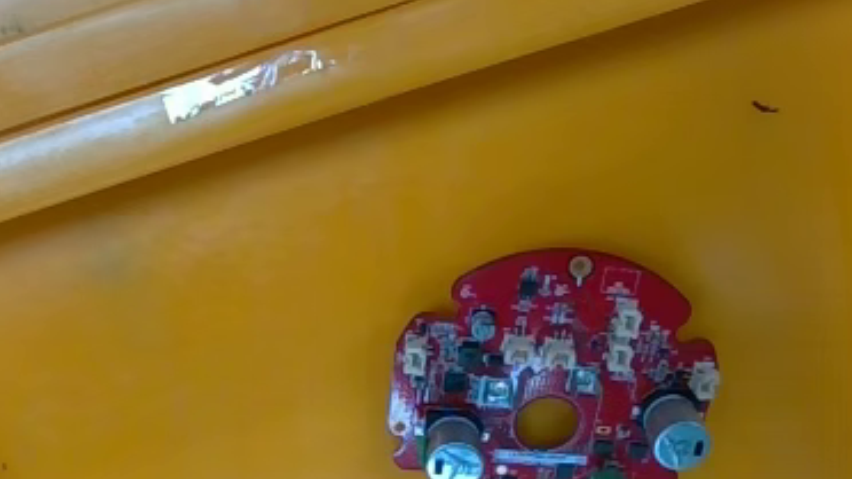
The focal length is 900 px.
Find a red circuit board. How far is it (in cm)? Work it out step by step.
Location: (608, 340)
Endpoints: (392, 386), (715, 386)
Size in pixels = 715 - 392 = 323 px
Real size: about 9.0 cm
Depth = focal length * real size / size in pixels = 900 * 9.0 / 323 = 25.1 cm
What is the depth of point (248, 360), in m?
0.256
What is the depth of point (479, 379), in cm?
25.0
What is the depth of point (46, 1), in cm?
22.2
